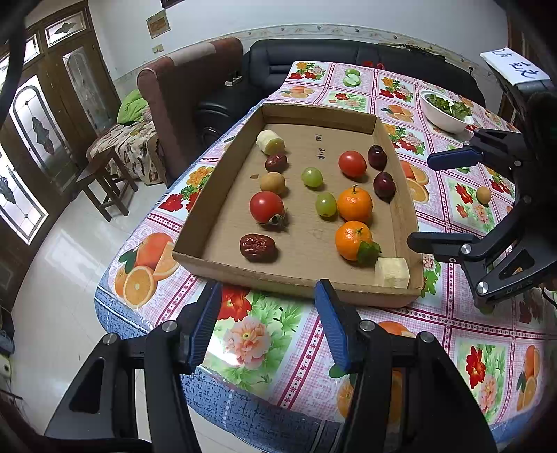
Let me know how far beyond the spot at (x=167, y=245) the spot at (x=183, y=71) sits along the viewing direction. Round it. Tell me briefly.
Just about 30 in.
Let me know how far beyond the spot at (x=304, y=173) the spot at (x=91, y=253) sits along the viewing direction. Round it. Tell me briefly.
Just about 42 in.
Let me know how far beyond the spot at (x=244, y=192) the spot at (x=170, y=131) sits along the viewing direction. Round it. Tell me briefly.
Just about 36 in.
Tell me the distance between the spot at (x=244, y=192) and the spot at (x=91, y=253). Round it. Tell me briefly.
Around 69 in.
